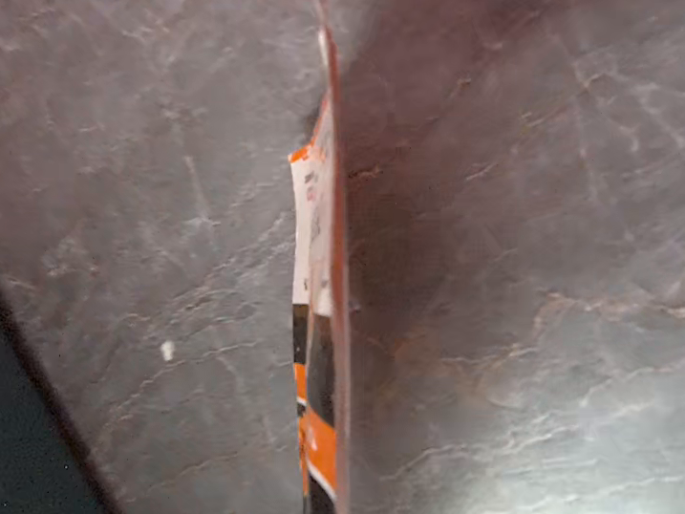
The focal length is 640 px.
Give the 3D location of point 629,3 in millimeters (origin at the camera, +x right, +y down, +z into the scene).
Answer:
(72, -59, 159)

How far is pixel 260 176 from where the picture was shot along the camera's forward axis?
215 mm

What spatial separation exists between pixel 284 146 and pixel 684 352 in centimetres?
12.8

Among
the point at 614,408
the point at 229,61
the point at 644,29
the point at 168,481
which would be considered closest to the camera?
the point at 644,29

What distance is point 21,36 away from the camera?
0.249 metres

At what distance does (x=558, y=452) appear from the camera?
0.189 meters

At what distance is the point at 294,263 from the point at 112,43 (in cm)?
10.1

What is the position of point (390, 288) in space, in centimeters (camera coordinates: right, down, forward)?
(1.5, 0.9, 20.1)

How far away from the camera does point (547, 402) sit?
18.7 centimetres

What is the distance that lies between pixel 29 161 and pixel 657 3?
0.755 feet

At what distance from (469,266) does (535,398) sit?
0.133 ft

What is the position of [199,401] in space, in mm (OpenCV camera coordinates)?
(-54, 51, 245)

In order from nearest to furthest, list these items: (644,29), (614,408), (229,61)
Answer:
(644,29) < (614,408) < (229,61)

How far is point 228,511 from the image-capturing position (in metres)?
0.249

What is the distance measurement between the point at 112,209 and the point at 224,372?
0.072m

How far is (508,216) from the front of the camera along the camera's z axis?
0.182 metres

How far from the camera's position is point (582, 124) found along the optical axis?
0.169m

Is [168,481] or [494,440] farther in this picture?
[168,481]

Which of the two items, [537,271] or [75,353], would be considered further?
[75,353]

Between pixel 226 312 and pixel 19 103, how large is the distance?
0.390 feet

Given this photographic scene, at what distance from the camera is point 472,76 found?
17.9cm

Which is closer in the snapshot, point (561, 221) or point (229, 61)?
point (561, 221)

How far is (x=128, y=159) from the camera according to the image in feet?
0.779
